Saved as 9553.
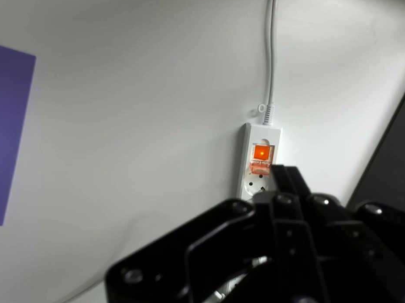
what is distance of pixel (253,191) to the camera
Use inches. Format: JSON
{"answer_in": 18.8}
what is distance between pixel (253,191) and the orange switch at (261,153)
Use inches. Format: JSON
{"answer_in": 2.5}
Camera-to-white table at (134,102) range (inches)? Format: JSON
{"answer_in": 18.6}
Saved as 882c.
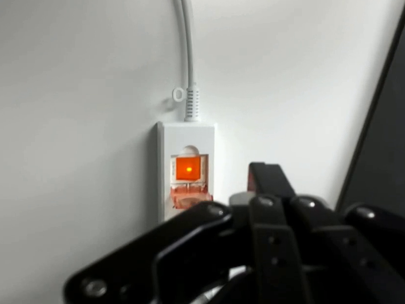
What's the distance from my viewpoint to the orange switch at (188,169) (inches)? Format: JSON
{"answer_in": 12.4}
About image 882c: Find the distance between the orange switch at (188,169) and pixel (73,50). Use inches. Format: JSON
{"answer_in": 5.6}
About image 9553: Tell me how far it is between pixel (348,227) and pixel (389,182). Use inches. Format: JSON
{"answer_in": 18.6}
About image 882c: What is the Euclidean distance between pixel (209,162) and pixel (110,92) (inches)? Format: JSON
{"answer_in": 4.2}
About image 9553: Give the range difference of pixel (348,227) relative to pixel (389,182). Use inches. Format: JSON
{"answer_in": -15.6}
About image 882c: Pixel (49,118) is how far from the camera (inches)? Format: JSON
{"answer_in": 12.2}
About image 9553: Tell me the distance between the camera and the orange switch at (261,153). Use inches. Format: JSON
{"answer_in": 18.1}
